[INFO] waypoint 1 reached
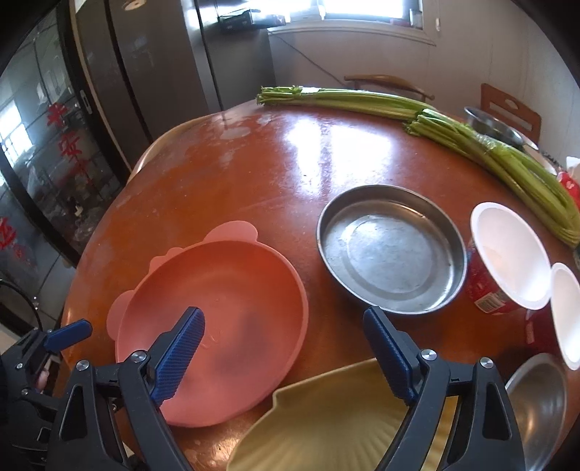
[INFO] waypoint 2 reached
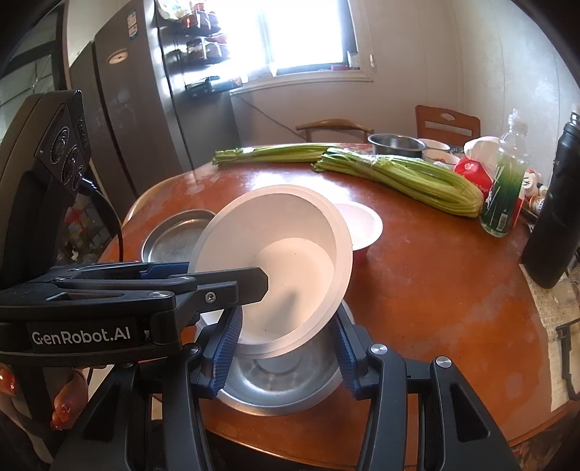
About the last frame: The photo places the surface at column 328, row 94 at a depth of 43.6 inches.
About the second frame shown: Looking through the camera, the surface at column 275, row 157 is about 23.9 inches away.
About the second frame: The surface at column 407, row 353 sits 7.2 inches from the camera.
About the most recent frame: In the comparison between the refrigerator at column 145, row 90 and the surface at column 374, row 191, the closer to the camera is the surface at column 374, row 191.
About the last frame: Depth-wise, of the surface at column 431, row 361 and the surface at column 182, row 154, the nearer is the surface at column 431, row 361.
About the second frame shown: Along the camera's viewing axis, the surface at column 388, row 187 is 17.2 inches out.
